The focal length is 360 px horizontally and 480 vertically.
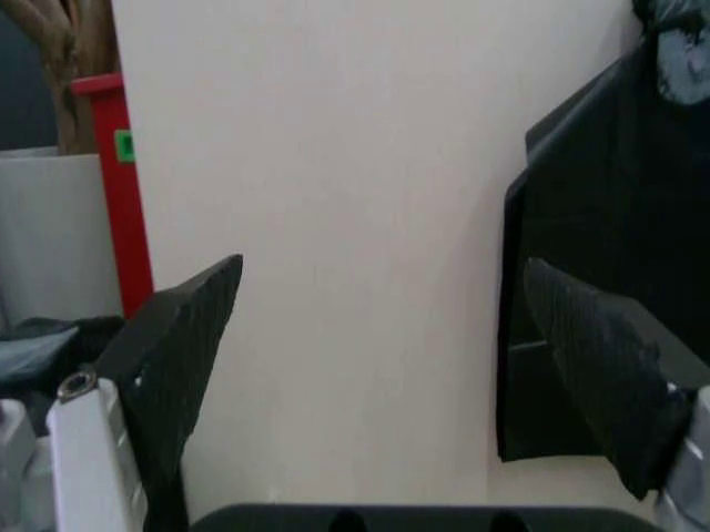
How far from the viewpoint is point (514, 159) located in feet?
1.364

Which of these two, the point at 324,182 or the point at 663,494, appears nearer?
the point at 663,494

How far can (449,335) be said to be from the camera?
0.466 metres

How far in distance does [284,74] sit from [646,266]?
43.2 cm

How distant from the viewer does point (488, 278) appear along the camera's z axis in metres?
0.445

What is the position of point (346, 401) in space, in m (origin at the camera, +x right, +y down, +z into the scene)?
(-0.008, 0.139, 0.500)

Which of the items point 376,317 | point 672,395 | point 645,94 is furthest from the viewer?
point 376,317

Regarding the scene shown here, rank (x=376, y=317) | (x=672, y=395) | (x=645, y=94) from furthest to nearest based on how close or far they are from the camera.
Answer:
(x=376, y=317), (x=645, y=94), (x=672, y=395)

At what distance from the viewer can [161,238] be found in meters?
0.478

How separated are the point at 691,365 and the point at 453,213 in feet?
1.214

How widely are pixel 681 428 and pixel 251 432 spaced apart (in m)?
0.521

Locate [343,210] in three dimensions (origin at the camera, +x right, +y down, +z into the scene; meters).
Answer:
(-0.011, -0.053, 0.447)

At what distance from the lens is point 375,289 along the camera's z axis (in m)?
0.464

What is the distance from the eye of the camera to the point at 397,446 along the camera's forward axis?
0.505 metres

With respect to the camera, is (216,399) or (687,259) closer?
(687,259)

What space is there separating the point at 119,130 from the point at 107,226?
0.174 metres

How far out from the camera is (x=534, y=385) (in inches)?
16.83

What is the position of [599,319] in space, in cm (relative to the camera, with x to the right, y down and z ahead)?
(6.1, 1.0, 8.9)

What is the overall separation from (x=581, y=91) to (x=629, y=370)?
1.169 feet

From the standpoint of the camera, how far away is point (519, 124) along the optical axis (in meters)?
0.407

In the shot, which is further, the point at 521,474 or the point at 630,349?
the point at 521,474

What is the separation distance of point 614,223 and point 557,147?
0.092 m

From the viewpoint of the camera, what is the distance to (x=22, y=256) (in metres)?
0.681
